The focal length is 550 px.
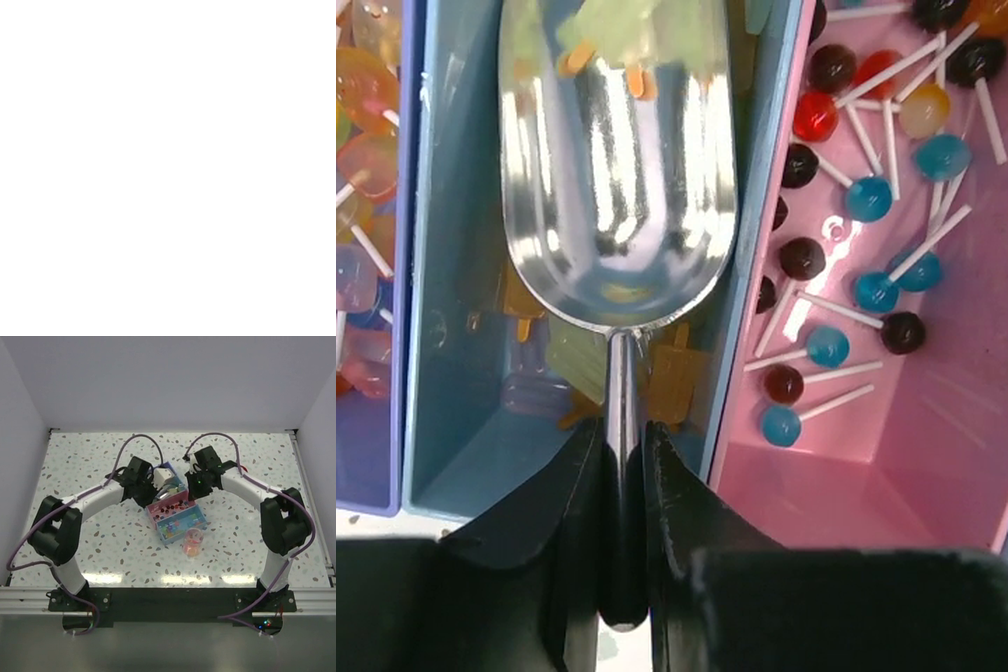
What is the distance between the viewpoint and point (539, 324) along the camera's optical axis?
182 millimetres

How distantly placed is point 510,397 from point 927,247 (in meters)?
0.15

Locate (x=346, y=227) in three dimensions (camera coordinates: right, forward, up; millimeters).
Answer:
(-102, 167, 34)

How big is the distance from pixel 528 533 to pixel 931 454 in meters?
0.14

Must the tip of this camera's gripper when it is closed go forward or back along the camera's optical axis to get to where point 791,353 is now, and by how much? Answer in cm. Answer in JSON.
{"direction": "forward", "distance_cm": 3.5}

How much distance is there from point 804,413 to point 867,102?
101 millimetres

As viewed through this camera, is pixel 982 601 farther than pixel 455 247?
No

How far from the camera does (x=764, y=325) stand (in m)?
0.18

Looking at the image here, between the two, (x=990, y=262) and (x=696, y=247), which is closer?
(x=696, y=247)

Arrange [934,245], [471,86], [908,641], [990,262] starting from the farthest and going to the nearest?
1. [934,245]
2. [990,262]
3. [471,86]
4. [908,641]

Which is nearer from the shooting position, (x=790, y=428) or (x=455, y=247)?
(x=455, y=247)

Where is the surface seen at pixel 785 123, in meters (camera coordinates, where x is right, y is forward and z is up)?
(0.023, 0.111, 0.043)

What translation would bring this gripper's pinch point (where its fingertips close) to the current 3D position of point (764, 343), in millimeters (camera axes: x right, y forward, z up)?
(43, 35, 23)

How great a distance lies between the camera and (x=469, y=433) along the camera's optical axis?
0.534 ft

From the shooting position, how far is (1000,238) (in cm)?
15.3

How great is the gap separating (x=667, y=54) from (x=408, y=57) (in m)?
0.06

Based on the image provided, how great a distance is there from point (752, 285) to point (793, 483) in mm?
87

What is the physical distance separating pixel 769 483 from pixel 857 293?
6.9cm

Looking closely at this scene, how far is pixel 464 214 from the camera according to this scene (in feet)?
0.43

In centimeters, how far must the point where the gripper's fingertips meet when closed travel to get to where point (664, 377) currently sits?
3.4

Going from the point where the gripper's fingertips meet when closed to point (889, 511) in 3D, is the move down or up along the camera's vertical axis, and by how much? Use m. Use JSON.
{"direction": "down", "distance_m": 0.031}

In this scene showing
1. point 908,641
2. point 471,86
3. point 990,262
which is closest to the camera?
point 908,641

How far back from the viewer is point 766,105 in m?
0.12

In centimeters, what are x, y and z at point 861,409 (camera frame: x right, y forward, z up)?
(6.6, 19.3, -2.6)

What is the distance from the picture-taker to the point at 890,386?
19.1 centimetres

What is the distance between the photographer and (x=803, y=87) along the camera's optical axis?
0.16 m

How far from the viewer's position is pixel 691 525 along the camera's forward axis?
0.272 feet
